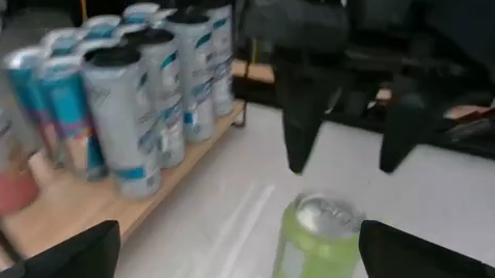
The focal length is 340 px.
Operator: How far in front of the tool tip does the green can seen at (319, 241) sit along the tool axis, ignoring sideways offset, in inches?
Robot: 4.4
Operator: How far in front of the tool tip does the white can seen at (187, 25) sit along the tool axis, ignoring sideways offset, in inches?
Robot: 11.6
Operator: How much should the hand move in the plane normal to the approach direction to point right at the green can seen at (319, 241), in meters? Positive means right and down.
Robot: [0.071, 0.070]
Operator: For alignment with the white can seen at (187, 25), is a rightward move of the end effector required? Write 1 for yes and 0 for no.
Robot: 0
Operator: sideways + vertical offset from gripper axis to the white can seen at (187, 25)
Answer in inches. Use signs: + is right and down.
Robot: [-1.2, -3.3]
